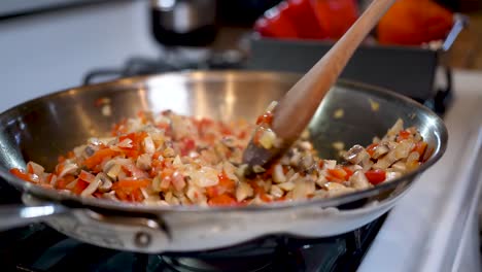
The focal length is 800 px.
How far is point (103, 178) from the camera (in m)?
0.526
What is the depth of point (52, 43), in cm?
92.3
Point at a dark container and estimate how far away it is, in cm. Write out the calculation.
Position in the image: (363, 62)
Endpoints: (251, 54), (441, 64)
Apparent size = sqrt((441 - 251)^2 + (64 - 54)^2) = 190 px
Physical size ≈ 18.1 cm
Depth = focal length * physical size / apparent size = 800 * 18.1 / 190 = 76.2 cm
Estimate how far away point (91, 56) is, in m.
1.014
